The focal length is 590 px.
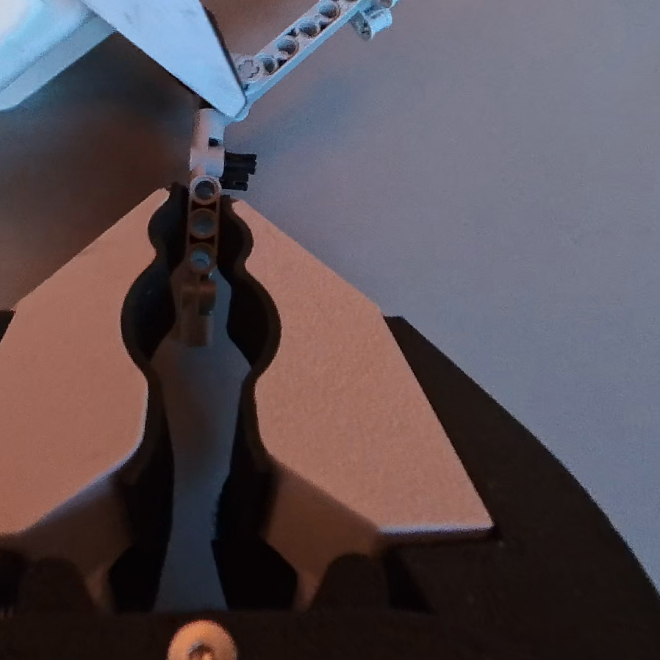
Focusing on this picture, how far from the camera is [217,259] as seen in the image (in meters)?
0.132

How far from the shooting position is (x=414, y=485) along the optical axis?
75 mm

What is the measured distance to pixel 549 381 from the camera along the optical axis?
17.5cm

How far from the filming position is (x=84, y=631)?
5.3 centimetres

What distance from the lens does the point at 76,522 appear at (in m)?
0.065
